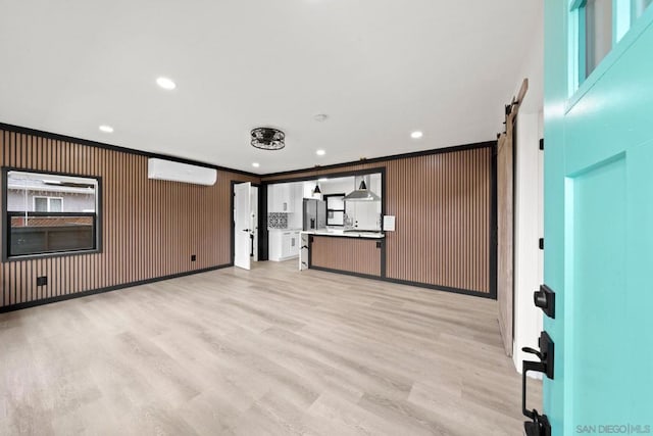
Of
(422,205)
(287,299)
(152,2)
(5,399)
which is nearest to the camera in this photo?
(152,2)

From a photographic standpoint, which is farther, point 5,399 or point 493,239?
point 493,239

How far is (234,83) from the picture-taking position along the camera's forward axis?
218 centimetres

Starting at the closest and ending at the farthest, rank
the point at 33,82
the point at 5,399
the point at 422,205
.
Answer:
1. the point at 5,399
2. the point at 33,82
3. the point at 422,205

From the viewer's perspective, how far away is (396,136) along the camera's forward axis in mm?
3564

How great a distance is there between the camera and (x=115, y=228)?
407 cm

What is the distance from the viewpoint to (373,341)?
2480 millimetres

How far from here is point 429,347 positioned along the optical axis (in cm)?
237

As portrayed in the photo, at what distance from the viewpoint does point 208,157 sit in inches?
189

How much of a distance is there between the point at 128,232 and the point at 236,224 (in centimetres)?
218

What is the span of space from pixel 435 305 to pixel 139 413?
337 centimetres

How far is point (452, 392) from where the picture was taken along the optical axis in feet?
5.84

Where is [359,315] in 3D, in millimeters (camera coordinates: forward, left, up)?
(3127, -432, -1263)

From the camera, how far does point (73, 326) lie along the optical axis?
277 centimetres

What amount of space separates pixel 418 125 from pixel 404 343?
8.60 feet

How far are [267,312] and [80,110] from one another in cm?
323

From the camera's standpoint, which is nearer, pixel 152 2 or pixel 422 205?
pixel 152 2

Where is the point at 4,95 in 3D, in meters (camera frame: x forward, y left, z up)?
(2.36, 3.17, 1.21)

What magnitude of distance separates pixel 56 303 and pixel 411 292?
5370 millimetres

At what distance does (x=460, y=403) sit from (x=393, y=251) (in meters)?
3.09

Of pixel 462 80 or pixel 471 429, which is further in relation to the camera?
pixel 462 80

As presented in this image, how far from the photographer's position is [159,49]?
1.75 m

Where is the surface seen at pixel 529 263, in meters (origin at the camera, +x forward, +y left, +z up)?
(1.98, -1.67, -0.38)
